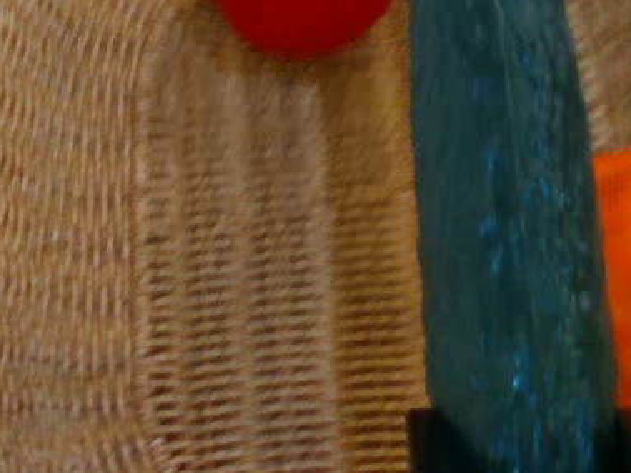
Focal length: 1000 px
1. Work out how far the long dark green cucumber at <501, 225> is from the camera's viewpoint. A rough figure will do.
162 mm
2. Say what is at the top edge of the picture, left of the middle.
a smooth, rounded red object
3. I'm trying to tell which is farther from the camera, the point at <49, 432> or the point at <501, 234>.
the point at <49, 432>
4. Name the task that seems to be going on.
moving a long green object at a basket
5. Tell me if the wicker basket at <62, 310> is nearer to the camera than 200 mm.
no
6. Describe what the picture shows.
A blurry close-up shows a long, dark blue-green object, possibly a cucumber, at the gripper over a tan woven surface like a basket, with a rounded red object at the top and something orange at the right edge.
